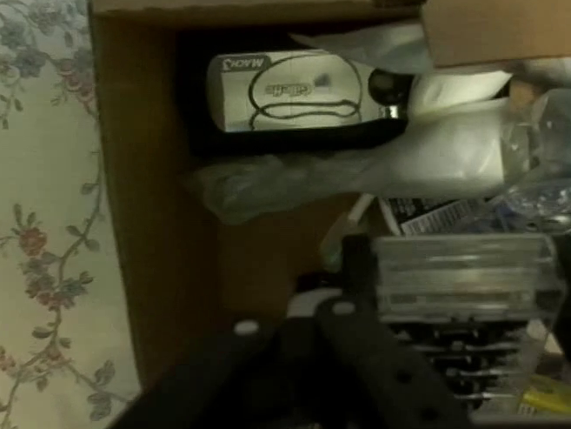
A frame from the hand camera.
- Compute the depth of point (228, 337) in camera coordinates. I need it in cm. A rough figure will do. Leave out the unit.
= 12
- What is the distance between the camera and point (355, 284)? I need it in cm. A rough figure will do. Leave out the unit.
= 14
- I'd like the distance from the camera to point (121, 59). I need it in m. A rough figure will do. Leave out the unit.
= 0.24
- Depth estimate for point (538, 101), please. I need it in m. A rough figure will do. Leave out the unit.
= 0.24
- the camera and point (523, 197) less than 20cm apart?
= nope
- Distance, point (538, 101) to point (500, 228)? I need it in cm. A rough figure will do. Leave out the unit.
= 5
